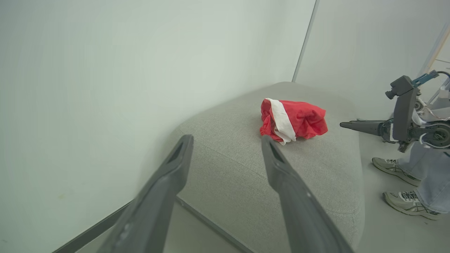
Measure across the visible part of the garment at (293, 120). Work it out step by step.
Real span ~ 10.2 cm
Edges: (291, 141), (296, 101)
Apparent span = sqrt((296 - 291)**2 + (141 - 101)**2) = 40 px
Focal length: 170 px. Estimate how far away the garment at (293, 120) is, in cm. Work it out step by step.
Depth = focal length * real span / apparent span = 170 * 10.2 / 40 = 43.3 cm
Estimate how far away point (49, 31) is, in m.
0.263
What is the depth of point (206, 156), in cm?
44.7
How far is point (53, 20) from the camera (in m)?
0.261
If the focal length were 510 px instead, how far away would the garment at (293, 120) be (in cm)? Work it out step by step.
Depth = focal length * real span / apparent span = 510 * 10.2 / 40 = 130.1 cm
